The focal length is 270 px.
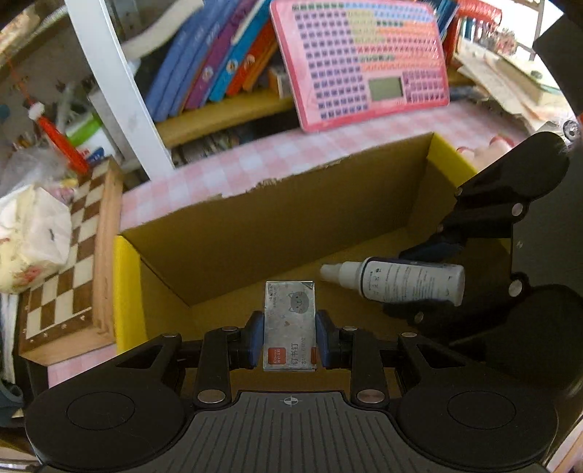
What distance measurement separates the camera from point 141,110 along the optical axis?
27.4 centimetres

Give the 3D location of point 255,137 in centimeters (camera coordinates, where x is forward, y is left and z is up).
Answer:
(43.9, 6.3, 19.6)

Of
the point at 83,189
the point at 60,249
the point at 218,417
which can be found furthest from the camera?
the point at 83,189

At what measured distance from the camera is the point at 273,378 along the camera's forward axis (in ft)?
0.653

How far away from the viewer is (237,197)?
16.0 centimetres

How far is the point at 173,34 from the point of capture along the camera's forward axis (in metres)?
0.273

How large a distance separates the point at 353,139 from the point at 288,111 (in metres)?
0.127

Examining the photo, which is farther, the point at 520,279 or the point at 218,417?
the point at 520,279

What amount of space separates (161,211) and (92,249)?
4.23 inches

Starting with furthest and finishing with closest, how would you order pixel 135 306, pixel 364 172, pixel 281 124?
1. pixel 281 124
2. pixel 364 172
3. pixel 135 306

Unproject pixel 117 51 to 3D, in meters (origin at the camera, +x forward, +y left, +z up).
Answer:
(0.197, 0.199, 0.228)

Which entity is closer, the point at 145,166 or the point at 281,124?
the point at 145,166

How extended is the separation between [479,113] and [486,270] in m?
0.461

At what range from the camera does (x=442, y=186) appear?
183 millimetres

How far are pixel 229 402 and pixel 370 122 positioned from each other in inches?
16.76

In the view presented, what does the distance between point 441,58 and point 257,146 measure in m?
0.390

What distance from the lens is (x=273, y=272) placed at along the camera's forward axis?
0.782ft

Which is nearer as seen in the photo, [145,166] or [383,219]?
[383,219]

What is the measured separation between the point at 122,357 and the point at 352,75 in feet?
1.397

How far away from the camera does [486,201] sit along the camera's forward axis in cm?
12.5

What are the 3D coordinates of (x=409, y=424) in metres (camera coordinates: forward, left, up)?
(0.047, -0.026, -0.038)

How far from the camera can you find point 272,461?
4.1 cm

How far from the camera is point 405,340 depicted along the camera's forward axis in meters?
0.088
